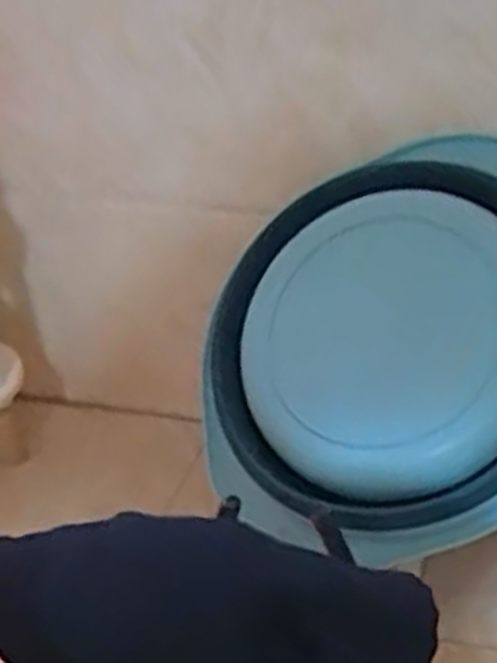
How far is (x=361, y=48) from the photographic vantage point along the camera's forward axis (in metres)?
0.91

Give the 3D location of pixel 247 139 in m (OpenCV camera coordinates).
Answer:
(0.002, -0.185, 1.002)

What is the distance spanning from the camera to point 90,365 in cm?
122.7

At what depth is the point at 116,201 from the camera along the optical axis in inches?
43.79

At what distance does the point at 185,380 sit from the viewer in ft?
3.91

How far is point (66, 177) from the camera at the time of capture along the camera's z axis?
43.89 inches

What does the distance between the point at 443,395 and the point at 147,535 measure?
1.656 feet

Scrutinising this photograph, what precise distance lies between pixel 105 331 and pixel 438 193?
48.1 centimetres

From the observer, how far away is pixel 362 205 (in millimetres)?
901

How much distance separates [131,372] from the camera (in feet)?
3.98

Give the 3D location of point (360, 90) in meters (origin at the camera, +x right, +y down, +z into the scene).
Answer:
(0.105, -0.219, 0.934)

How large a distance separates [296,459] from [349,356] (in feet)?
0.35

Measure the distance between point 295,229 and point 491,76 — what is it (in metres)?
0.23

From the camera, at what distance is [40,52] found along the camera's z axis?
1043 mm

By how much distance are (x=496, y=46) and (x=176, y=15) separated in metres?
0.29

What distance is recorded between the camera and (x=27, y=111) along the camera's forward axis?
1.08 meters

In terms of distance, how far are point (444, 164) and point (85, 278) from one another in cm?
46.3

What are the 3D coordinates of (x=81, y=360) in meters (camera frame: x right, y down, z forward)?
(-0.199, 0.038, 1.226)
